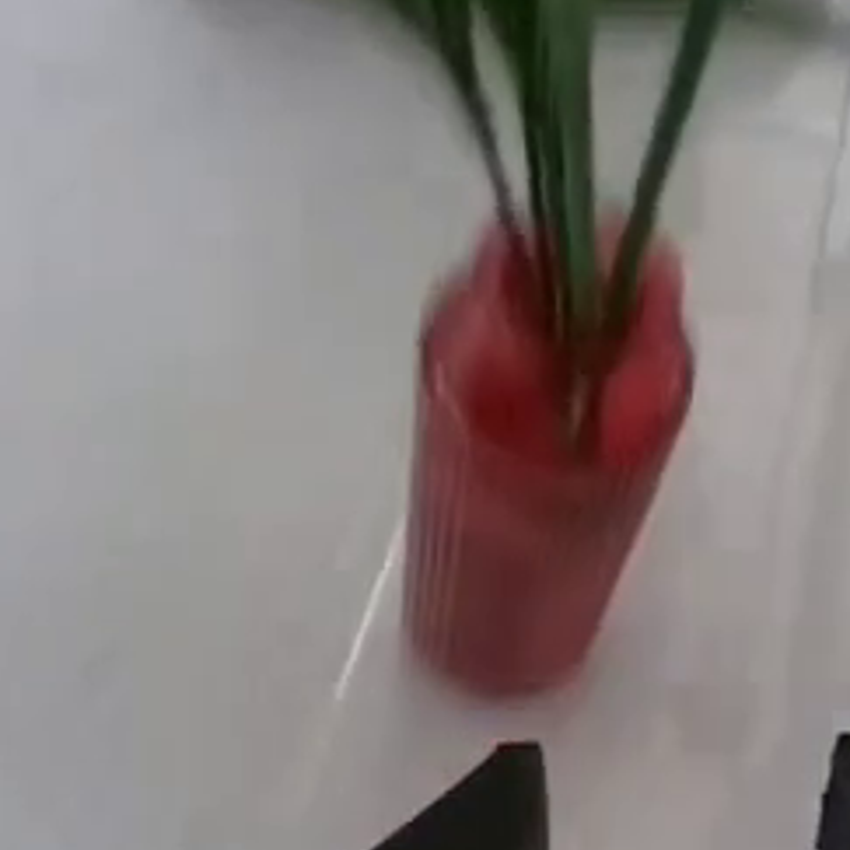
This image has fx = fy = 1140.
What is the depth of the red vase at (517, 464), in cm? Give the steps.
Real size ≈ 5.1 cm
Endpoints: (415, 457), (659, 475)
Size in pixels = √((659 - 415)² + (475 - 457)²) = 245 px
Depth = focal length · real size / size in pixels = 1140 · 5.1 / 245 = 23.7 cm
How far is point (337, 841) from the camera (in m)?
0.28
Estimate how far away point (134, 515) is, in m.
0.30
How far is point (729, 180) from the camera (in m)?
0.40
